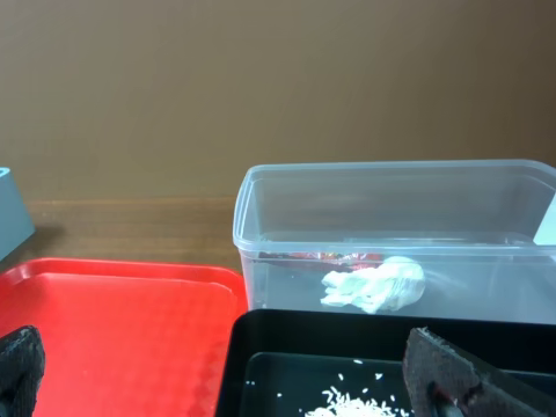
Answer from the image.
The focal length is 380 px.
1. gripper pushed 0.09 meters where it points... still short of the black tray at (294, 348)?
yes
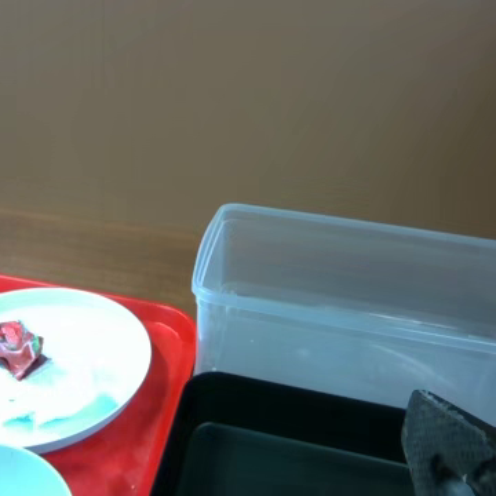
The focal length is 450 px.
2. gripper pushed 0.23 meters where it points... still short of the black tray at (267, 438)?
no
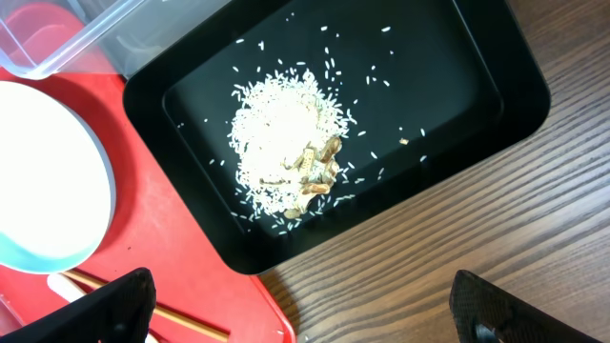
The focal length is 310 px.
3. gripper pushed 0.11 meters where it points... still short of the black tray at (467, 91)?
yes
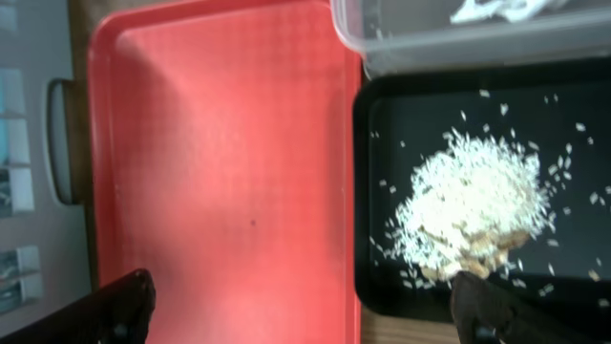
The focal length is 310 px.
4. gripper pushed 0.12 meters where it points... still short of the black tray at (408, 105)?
yes
